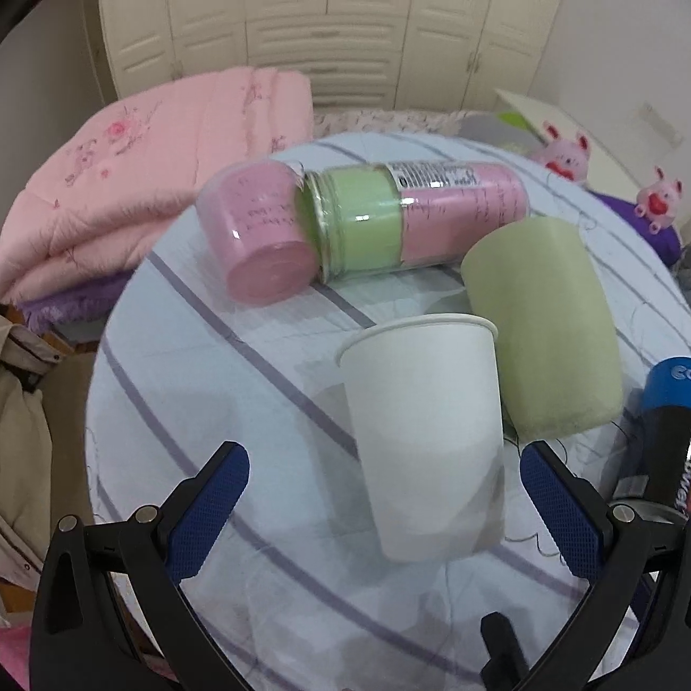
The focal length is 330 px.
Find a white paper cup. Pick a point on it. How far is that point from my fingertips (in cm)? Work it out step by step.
Where the fingertips would meet: at (382, 435), depth: about 13.1 cm
White paper cup: at (420, 377), depth: about 10.8 cm
Forward = object depth - fingertip depth = 10.8 - 13.1 = -2.3 cm
Right of the fingertips: about 1.3 cm
Down from the fingertips: about -2.6 cm
Distance = sqrt(forward^2 + right^2 + down^2) = sqrt((-2.3)^2 + 1.3^2 + (-2.6)^2) = 3.7 cm
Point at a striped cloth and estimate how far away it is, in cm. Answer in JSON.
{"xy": [296, 591], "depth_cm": 11.9}
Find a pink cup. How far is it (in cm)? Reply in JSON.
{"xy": [267, 258], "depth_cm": 15.1}
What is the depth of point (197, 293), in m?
0.182
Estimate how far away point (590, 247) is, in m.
0.250
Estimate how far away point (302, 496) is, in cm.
14.1
